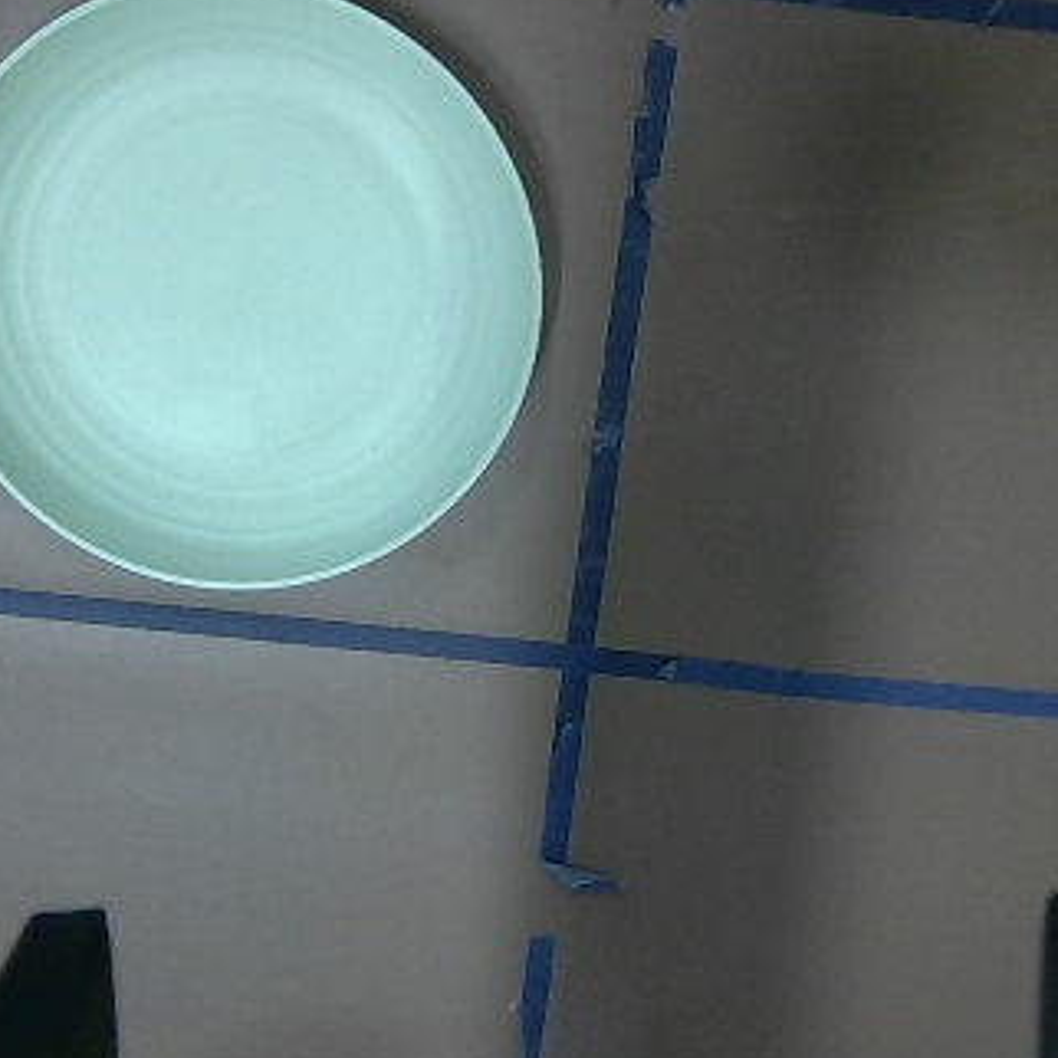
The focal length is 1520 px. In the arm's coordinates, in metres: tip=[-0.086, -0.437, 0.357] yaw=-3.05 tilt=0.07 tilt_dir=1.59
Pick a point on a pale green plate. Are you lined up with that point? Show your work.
Pale green plate: pixel (231, 271)
Where the gripper would land: (498, 377)
Gap right in the picture: about -0.089 m
Gap up in the picture: about 0.037 m
Picture right, in the arm's axes = (cos(yaw), sin(yaw)) = (cos(-3.05), sin(-3.05)) = (-0.996, -0.091)
Picture up, in the arm's axes = (-sin(yaw), cos(yaw)) = (0.091, -0.996)
Move = gap right * picture right + gap up * picture up = -0.089 * (-0.996, -0.091) + 0.037 * (0.091, -0.996) = (0.092, -0.029) m
Goal = tip + move = (-0.086, -0.437) + (0.092, -0.029) = (0.006, -0.466) m
Length of the move = sqrt(0.092^2 + (-0.029)^2) = 0.096 m
Lined up (within 0.02 m)? 0.096 >= 0.02, so no
